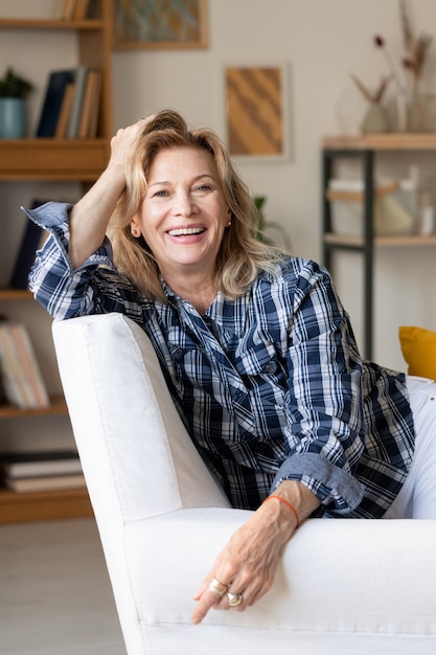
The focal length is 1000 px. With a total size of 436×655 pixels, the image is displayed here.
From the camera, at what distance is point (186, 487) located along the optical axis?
1.59 meters

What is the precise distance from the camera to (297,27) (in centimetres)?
375

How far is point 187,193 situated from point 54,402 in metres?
1.80

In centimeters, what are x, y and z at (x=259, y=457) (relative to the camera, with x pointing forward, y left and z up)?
(191, -8, -25)

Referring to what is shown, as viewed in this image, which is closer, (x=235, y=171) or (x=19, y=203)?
(x=235, y=171)

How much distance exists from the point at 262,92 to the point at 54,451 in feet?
5.03

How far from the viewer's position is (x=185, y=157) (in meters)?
1.87

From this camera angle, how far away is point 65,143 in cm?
333

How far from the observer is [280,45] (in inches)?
148

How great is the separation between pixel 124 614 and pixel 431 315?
9.04 feet

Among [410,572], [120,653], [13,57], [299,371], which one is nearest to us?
[410,572]

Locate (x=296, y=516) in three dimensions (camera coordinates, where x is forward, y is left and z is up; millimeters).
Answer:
(1508, -118, -283)

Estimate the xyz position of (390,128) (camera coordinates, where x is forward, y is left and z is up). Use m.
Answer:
(3.72, -0.64, 0.74)

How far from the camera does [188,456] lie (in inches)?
66.5

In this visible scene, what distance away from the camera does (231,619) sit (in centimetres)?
147

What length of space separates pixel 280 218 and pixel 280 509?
2439mm

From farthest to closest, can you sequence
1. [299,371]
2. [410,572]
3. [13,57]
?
1. [13,57]
2. [299,371]
3. [410,572]

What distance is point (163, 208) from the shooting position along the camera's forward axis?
1851 mm

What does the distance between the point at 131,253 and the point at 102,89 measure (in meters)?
1.60

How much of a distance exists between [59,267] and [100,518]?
0.44 metres

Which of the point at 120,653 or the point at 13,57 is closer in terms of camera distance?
the point at 120,653

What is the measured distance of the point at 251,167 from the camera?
12.4ft

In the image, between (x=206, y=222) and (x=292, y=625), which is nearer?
(x=292, y=625)
